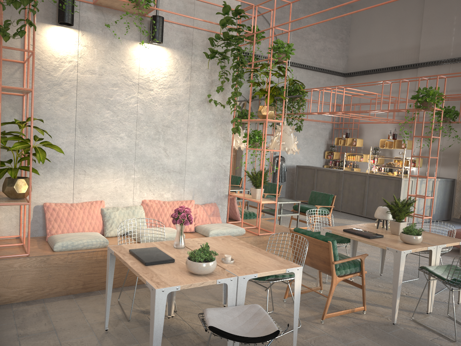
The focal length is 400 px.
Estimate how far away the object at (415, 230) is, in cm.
548.9
